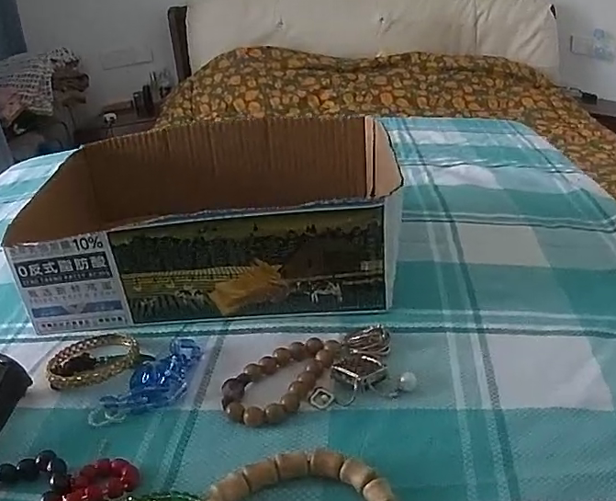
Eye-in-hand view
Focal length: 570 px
Q1. Distance from camera: which is greater, the open cardboard box seen at (213, 265) or the bed seen at (471, 80)?
A1. bed

Q2. Distance from camera: which is greater, the spot at (269, 155) or the spot at (160, 420)?
A2. spot at (269, 155)

Q3. Distance from camera: which is greater, the spot at (580, 475) or the spot at (316, 87)?
A3. spot at (316, 87)

Q4. Distance from camera: which is greater, the spot at (386, 311) or the spot at (525, 406)?
A4. spot at (386, 311)

Q5. How far are the spot at (160, 420) and the open cardboard box seen at (213, 265) from each other (m)? Digits only.
A5. 0.112

Q6. Where along the depth axis is the spot at (101, 391), counting from the camera (m)? Digits only.
A6. 0.331

Q7. I need the actual distance from the spot at (316, 87) to the bed seen at (471, 80), not the on-screen one. Give it in m. Digits only.
A7. 0.634

Q8. Roughly how far is the spot at (525, 406) from the spot at (101, 391) in the actual scene (m)? Digits only.
A8. 0.259

